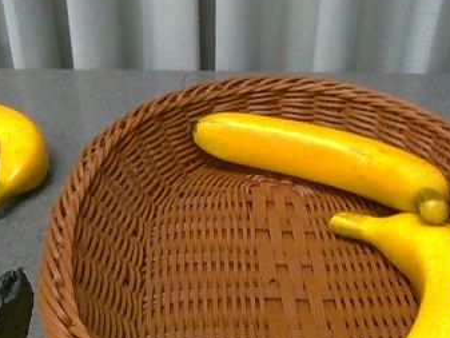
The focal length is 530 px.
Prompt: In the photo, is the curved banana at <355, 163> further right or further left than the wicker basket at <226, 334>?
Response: right

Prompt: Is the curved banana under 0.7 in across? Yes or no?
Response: no

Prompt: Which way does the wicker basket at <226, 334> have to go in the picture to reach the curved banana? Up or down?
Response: up

